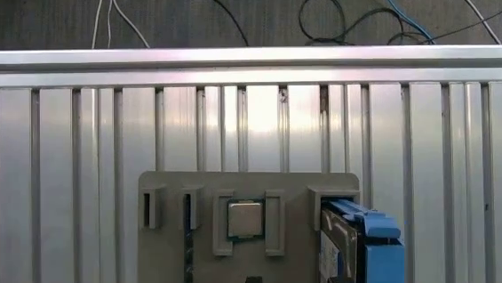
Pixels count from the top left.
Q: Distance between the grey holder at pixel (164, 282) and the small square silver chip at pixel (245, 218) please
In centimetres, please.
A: 9.8 cm.
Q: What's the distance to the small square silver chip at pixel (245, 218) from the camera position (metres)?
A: 0.321 m.
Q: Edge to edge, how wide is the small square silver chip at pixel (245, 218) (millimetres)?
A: 31 mm.
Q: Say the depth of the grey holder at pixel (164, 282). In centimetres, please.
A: 32.8 cm.
